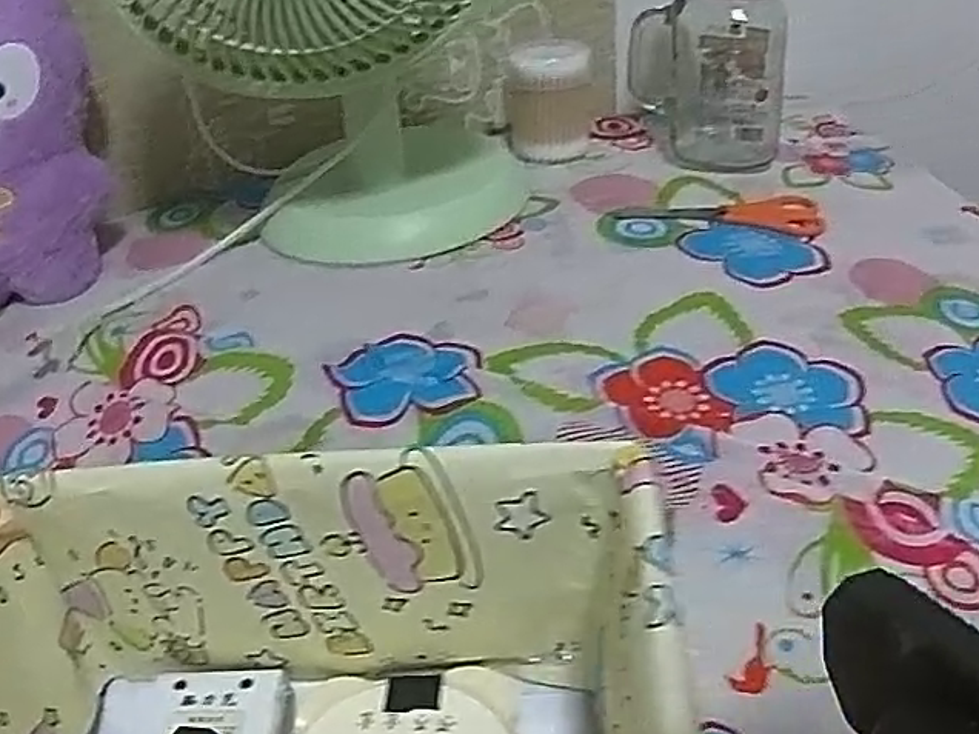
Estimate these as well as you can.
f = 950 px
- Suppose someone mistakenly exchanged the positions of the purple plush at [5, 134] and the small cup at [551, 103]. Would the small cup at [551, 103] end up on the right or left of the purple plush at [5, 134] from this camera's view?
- left
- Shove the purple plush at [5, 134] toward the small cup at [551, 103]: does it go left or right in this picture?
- right
